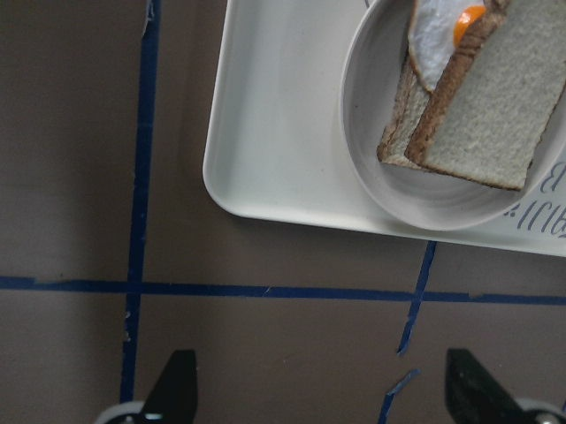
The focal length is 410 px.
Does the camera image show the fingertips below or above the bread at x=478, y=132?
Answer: The fingertips appear below the bread at x=478, y=132 in the camera image.
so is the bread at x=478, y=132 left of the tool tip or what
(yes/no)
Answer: No
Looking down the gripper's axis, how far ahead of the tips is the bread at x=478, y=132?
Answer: That'd be 12.5 centimeters.
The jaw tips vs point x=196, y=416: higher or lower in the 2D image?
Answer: The jaw tips are higher in the 2D image.
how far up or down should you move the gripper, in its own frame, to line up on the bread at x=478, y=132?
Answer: I'd say 10.0 centimeters up.
